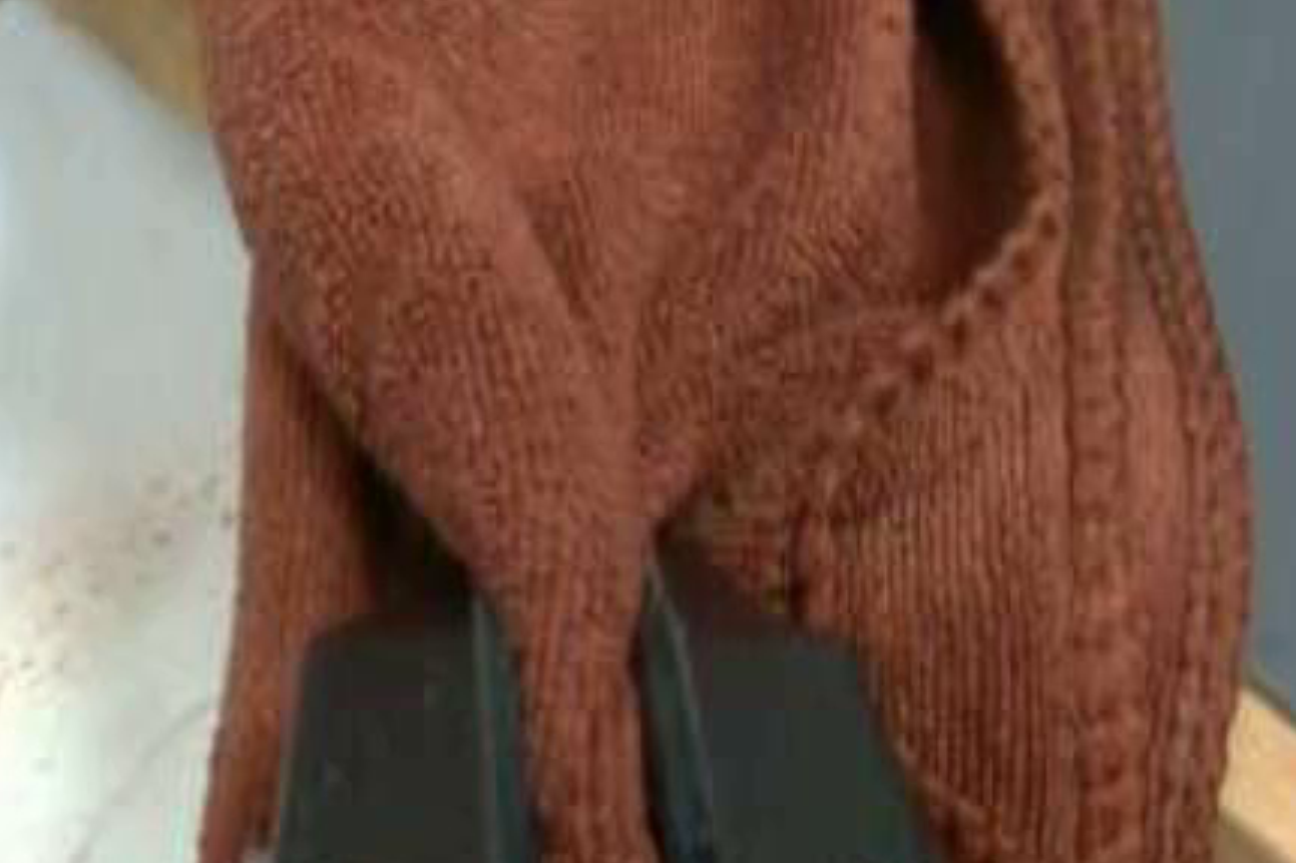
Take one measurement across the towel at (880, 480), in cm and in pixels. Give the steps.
Actual span ≈ 10.0 cm
Edge pixels: (244, 514), (1246, 462)
Apparent span = √((1246 − 244)² + (514 − 462)²) = 1003 px
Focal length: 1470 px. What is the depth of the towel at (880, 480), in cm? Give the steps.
Distance = focal length × actual span / apparent span = 1470 × 10.0 / 1003 = 14.7 cm
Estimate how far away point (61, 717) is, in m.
0.281
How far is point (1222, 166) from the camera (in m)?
0.184
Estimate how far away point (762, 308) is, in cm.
13.9
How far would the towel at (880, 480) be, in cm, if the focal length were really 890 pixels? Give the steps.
Distance = focal length × actual span / apparent span = 890 × 10.0 / 1003 = 8.9 cm
